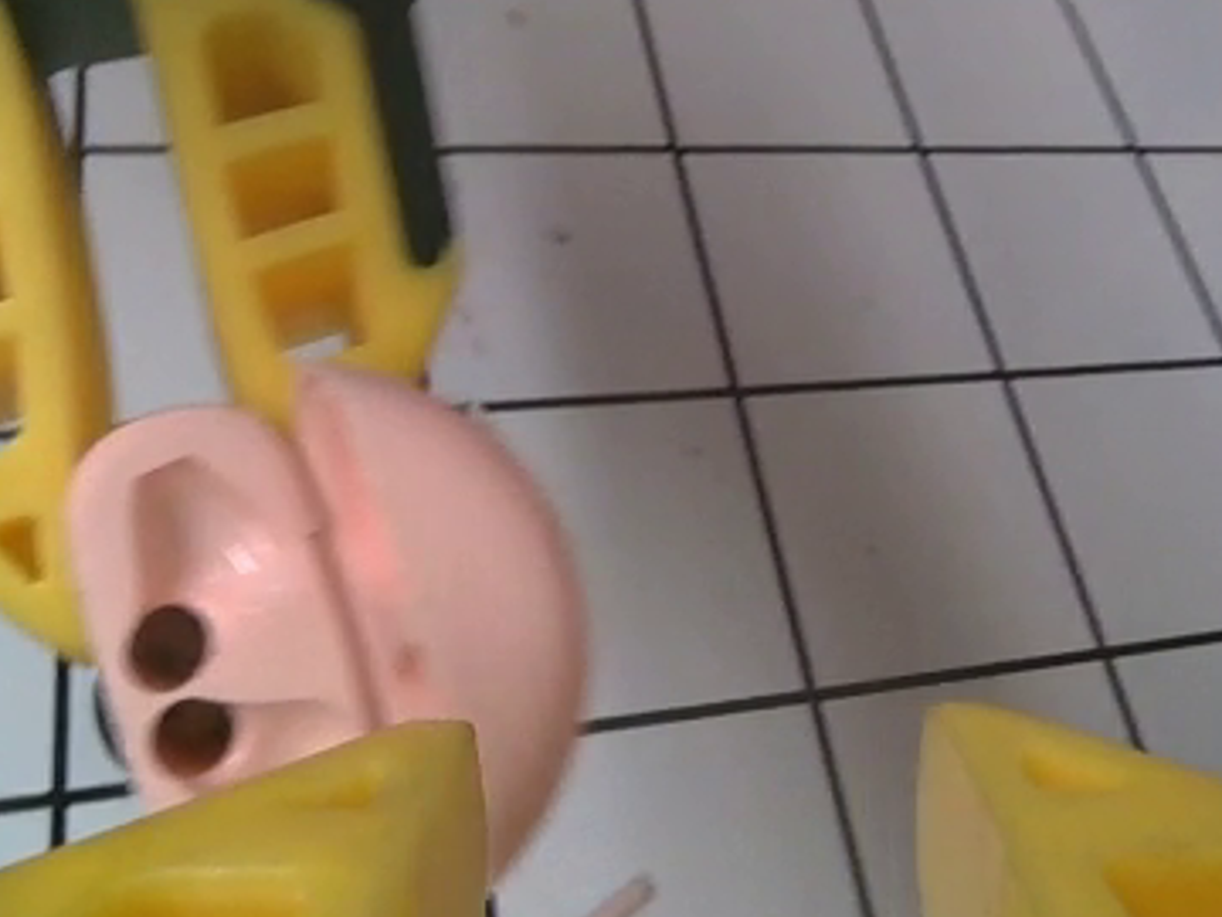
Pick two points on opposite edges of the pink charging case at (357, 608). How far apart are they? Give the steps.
Real span: about 4.6 cm
Edges: (71, 554), (581, 650)
Apparent span = sqrt((581 - 71)^2 + (650 - 554)^2) = 519 px
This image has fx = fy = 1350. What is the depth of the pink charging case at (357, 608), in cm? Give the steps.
Distance = focal length * real span / apparent span = 1350 * 4.6 / 519 = 12.0 cm
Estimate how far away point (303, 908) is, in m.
0.07
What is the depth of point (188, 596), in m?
0.12
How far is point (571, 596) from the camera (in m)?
0.11
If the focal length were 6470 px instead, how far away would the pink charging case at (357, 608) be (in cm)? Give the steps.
Distance = focal length * real span / apparent span = 6470 * 4.6 / 519 = 57.3 cm
